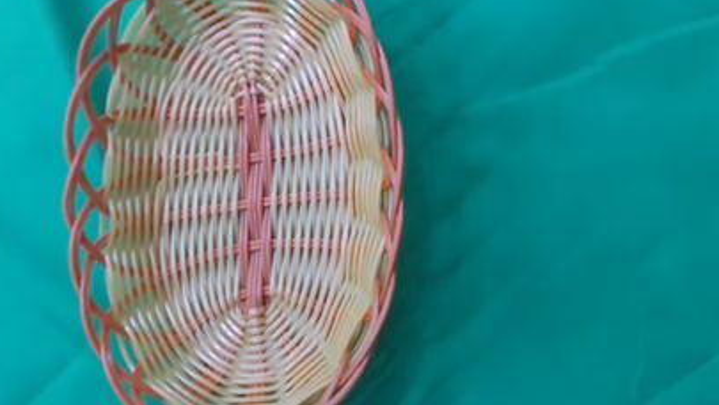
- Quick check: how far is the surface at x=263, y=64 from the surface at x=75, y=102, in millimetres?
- 81 millimeters
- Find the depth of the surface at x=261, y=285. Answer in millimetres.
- 357 millimeters
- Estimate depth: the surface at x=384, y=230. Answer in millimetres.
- 321 millimeters
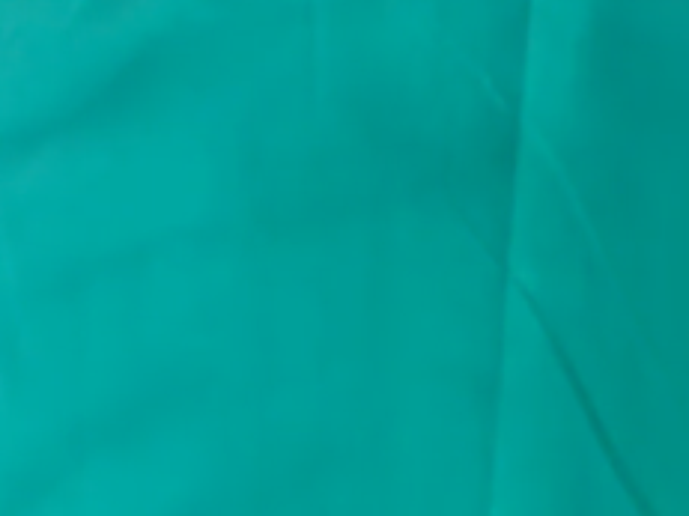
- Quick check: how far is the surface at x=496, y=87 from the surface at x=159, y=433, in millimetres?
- 153 millimeters
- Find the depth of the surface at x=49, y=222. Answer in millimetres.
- 428 millimeters
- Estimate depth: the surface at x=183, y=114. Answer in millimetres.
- 429 millimeters
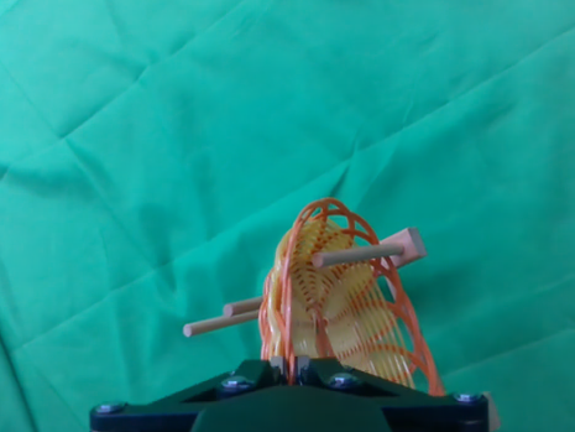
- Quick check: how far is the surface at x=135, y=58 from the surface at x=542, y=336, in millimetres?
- 440 millimeters
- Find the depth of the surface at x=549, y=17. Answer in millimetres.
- 390 millimeters
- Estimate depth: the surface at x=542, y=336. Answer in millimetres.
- 383 millimeters
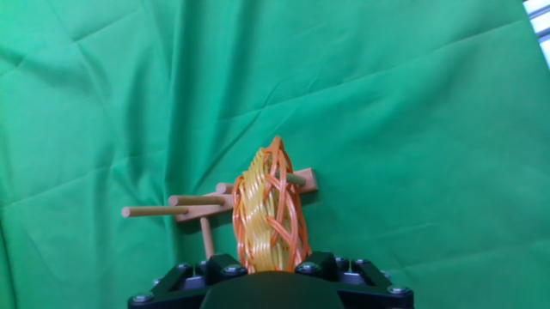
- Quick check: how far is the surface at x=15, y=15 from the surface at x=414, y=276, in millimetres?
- 624 millimeters
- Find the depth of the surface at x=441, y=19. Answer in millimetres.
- 368 millimeters
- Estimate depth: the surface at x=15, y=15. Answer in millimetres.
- 559 millimeters
